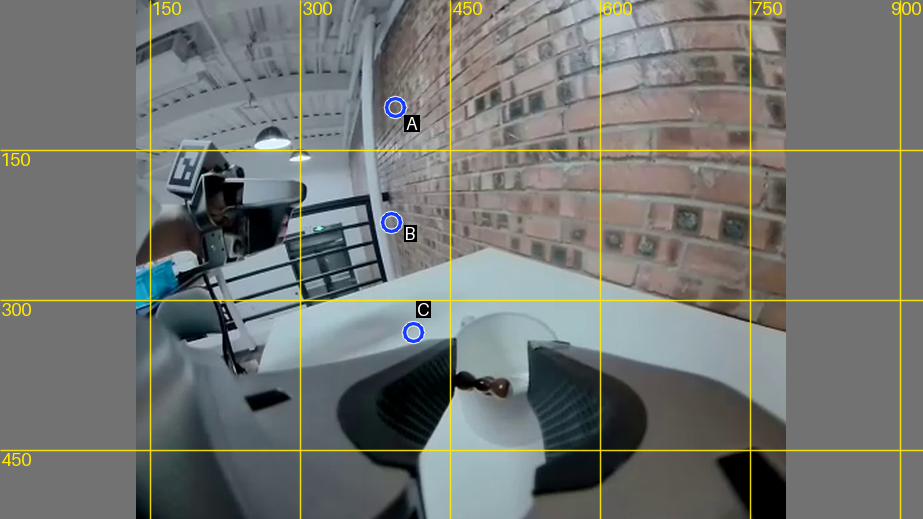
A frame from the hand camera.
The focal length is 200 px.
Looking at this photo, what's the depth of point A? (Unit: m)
1.22 meters
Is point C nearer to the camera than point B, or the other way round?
Point C
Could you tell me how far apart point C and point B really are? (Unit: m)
1.82 meters
